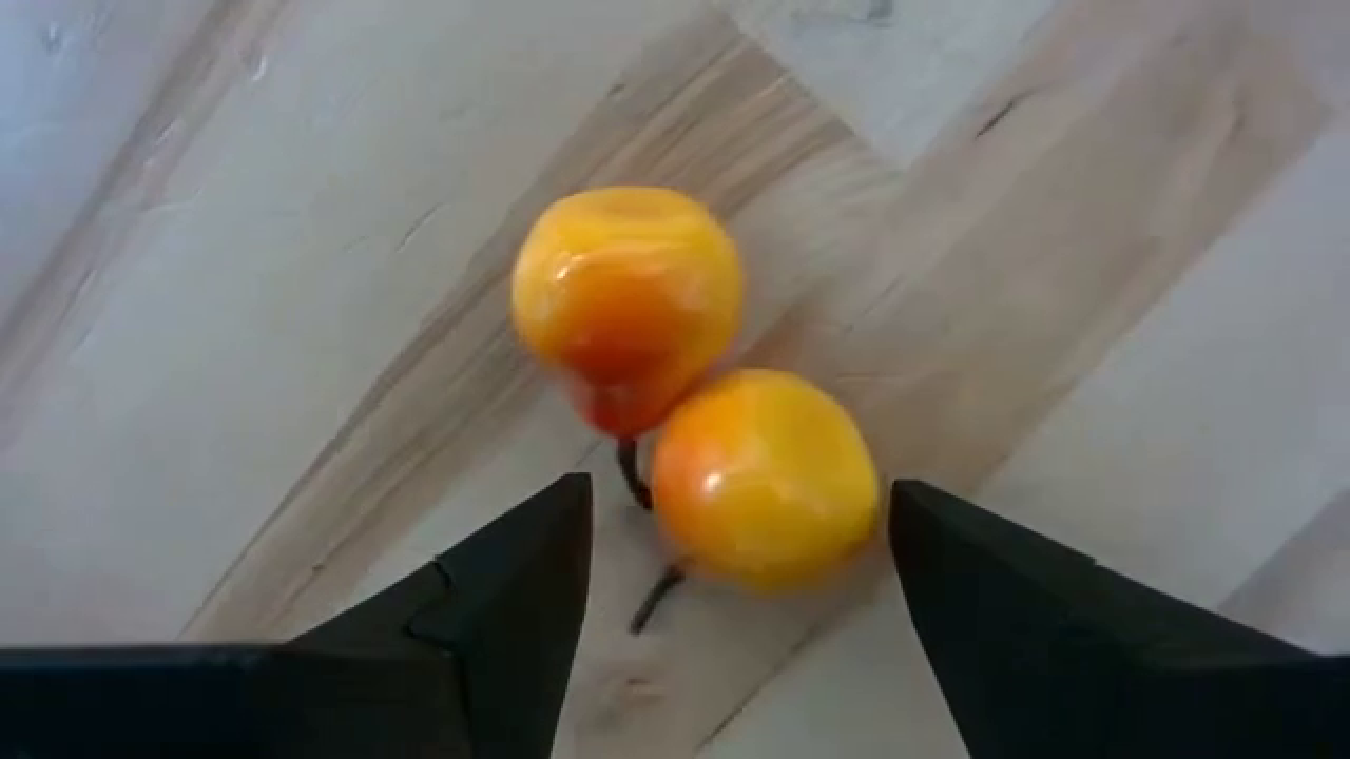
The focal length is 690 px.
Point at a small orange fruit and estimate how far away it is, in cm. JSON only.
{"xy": [762, 466], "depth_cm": 8.5}
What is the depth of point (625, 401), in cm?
8.8
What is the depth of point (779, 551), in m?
0.085
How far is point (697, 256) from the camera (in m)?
0.082
